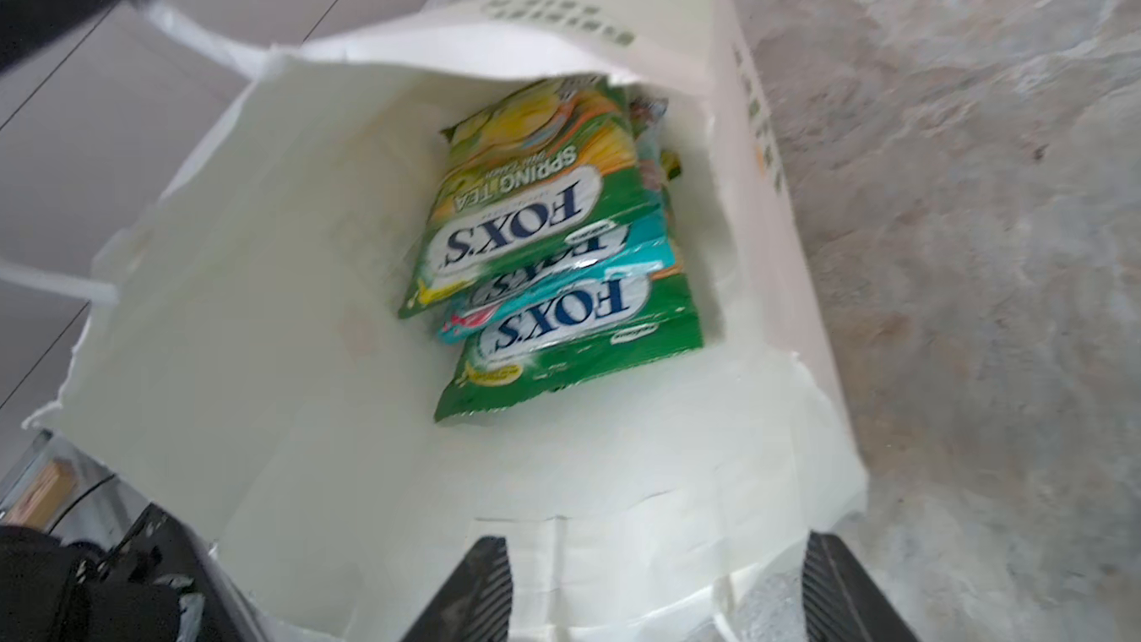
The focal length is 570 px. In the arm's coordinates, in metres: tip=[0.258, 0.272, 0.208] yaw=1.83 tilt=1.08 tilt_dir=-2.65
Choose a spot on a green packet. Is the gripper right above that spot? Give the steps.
Green packet: at (616, 322)
Where the gripper would land: (821, 605)
Offset right in the image ≈ -0.068 m
Offset up in the image ≈ 0.107 m
Image right, in the arm's axes = (cos(yaw), sin(yaw)) = (cos(1.83), sin(1.83)) = (-0.256, 0.967)
Image up, in the arm's axes = (-sin(yaw), cos(yaw)) = (-0.967, -0.256)
Move = offset right · image right + offset up · image up = -0.068 · (-0.256, 0.967) + 0.107 · (-0.967, -0.256) = (-0.086, -0.093) m
Goal = tip + move = (0.258, 0.272) + (-0.086, -0.093) = (0.172, 0.179) m
Distance to move = √((-0.086)² + (-0.093)²) = 0.127 m
Lined up (within 0.02 m)? 0.127 ≥ 0.02, so no
